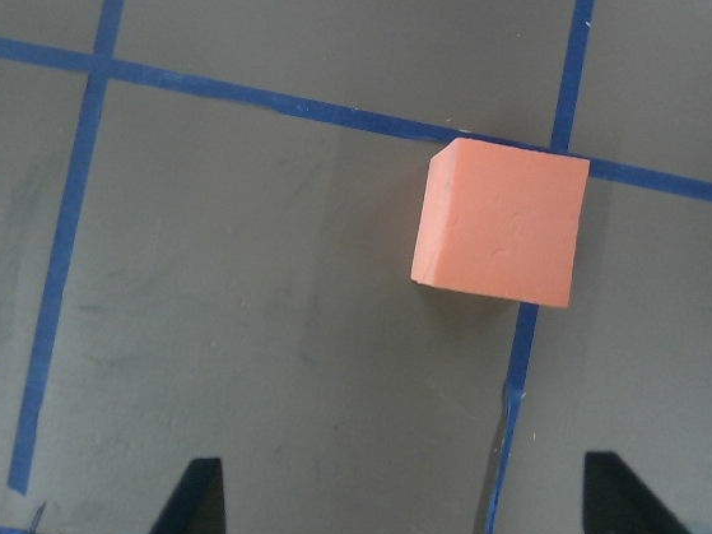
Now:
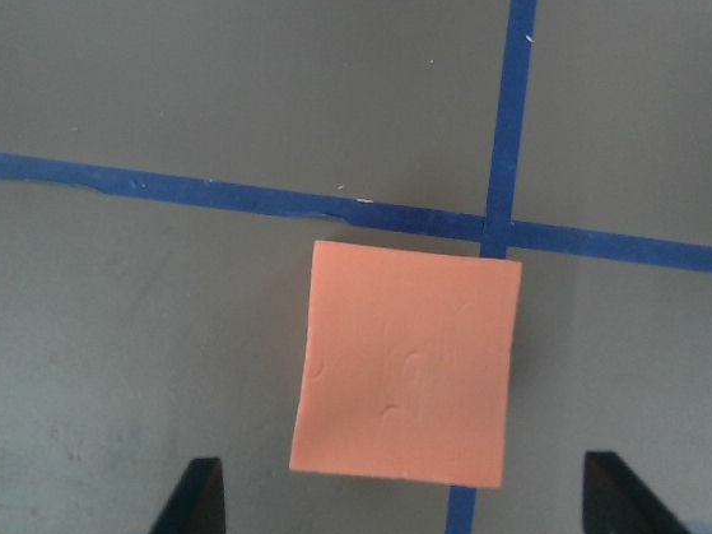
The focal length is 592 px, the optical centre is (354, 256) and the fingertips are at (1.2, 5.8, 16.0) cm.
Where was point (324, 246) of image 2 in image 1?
[461, 139]
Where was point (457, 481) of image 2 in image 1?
[540, 301]
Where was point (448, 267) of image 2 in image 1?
[542, 160]
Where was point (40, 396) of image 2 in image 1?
[221, 256]
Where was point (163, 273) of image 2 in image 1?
[317, 173]
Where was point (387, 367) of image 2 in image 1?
[499, 223]
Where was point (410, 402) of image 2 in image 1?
[513, 247]
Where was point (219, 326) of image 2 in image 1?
[355, 215]
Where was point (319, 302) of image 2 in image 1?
[456, 177]
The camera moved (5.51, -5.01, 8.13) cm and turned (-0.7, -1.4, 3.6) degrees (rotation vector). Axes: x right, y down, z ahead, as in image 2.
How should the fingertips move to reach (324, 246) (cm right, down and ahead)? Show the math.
In image 1: (461, 139)
Lens distortion: small
With the camera's turn undone = (461, 139) rotated by (0.7, 1.4, -3.6) degrees = (468, 124)
Parallax in x = 468 - 324 = 144 px
Pixels from centre = 468 - 354 = 114 px
Depth = (focal length × move right - pixels from centre × move ahead) / parallax = (592 × 5.51 - 114 × 8.13) / 144 = (3261.92 - 926.82) / 144 = 2335.1 / 144 = 16.2 cm
Right of the camera = (x - centre x) × depth / focal length = (324 - 354) × 16.2 / 592 = -0.8 cm
Down from the camera = (y - centre y) × depth / focal length = (246 - 256) × 16.2 / 592 = -0.3 cm
From the fingertips = (right, down, depth) - fingertips = (-0.8, -0.3, 16.2) - (1.2, 5.8, 16.0) = (-2.0, -6.1, 0.2) cm
Would the fingertips close on that exact spot? no
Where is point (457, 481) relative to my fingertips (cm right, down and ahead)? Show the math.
In image 1: (540, 301)
Lens distortion: small
With the camera's turn undone = (540, 301) rotated by (0.7, 1.4, -3.6) degrees = (558, 282)
Parallax in y = 282 - 481 = -199 px
Pixels from centre = 282 - 256 = 26 px
Depth = (focal length × move down - pixels from centre × move ahead) / parallax = (592 × (-5.01) - 26 × 8.13) / (-199) = (-2965.92 - 211.38) / (-199) = -3177.3 / (-199) = 16.0 cm
Right of the camera = (x - centre x) × depth / focal length = (457 - 354) × 16.0 / 592 = 2.8 cm
Down from the camera = (y - centre y) × depth / focal length = (481 - 256) × 16.0 / 592 = 6.1 cm
From the fingertips = (right, down, depth) - fingertips = (2.8, 6.1, 16.0) - (1.2, 5.8, 16.0) = (1.6, 0.3, 0.0) cm
Would the fingertips close on that exact spot? yes
